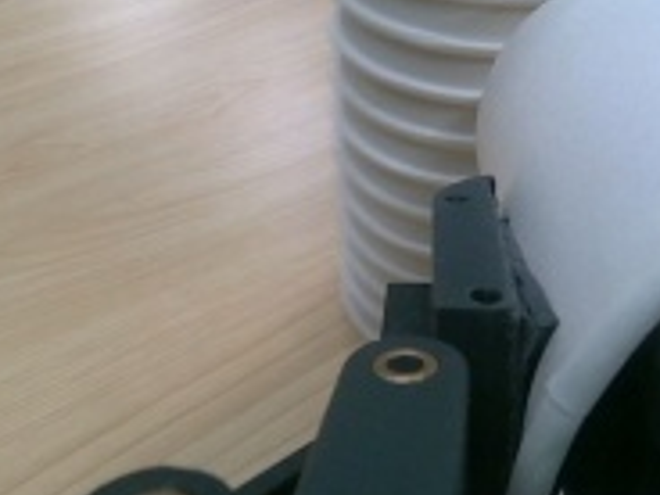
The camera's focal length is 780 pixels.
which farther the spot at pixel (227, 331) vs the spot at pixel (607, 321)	The spot at pixel (227, 331).
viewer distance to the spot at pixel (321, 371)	27.7 cm.
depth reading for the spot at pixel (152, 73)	42.5 cm.
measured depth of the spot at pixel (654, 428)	7.0 cm.
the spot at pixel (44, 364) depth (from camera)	28.3 cm.
